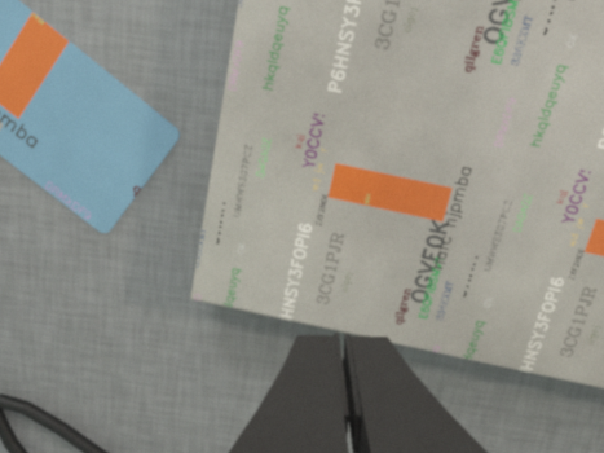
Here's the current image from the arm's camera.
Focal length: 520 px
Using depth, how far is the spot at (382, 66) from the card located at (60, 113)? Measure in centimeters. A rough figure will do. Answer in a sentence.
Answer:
The distance separating the spot at (382, 66) and the card located at (60, 113) is roughly 12 cm.
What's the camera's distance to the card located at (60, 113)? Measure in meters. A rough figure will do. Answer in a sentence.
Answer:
The depth of the card located at (60, 113) is 0.20 m.
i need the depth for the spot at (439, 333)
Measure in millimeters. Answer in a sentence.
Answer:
The spot at (439, 333) lies at roughly 189 mm from the camera.
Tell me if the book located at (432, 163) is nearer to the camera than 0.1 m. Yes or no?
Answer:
no
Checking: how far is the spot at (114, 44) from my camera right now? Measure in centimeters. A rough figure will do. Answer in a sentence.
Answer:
The spot at (114, 44) lies at roughly 19 cm from the camera.
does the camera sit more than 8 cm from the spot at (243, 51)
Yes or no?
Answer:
yes
